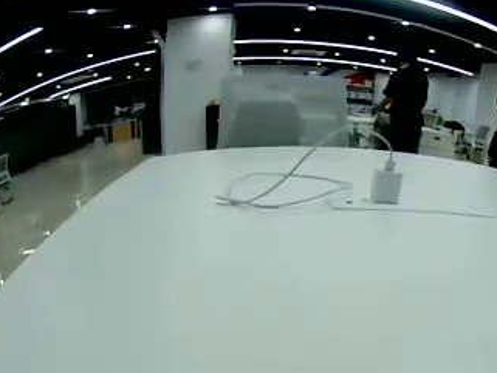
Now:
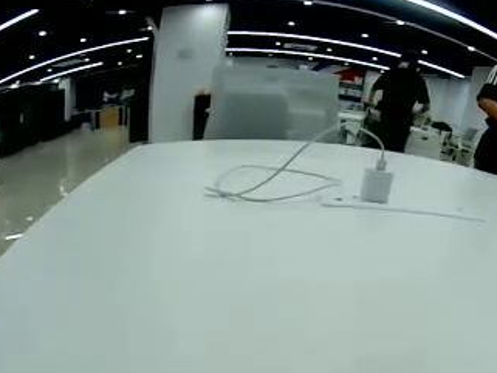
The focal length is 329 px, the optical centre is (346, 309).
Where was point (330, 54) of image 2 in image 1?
[339, 59]
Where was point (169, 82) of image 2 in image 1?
[179, 94]
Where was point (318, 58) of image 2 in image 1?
[326, 62]
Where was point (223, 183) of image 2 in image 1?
[233, 191]
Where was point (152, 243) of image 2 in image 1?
[163, 252]
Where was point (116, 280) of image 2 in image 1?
[128, 289]
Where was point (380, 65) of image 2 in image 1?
[388, 67]
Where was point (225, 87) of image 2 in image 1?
[234, 96]
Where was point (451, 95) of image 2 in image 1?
[461, 93]
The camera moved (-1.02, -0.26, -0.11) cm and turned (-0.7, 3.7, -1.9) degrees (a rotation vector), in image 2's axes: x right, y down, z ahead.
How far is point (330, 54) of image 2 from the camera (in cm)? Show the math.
Match in image 1: (339, 59)
Lens distortion: too large to triangulate
Depth by eye ≈ 479.0 cm
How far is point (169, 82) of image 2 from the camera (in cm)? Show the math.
Match in image 1: (179, 94)
Lens distortion: too large to triangulate
Depth by eye ≈ 330.0 cm
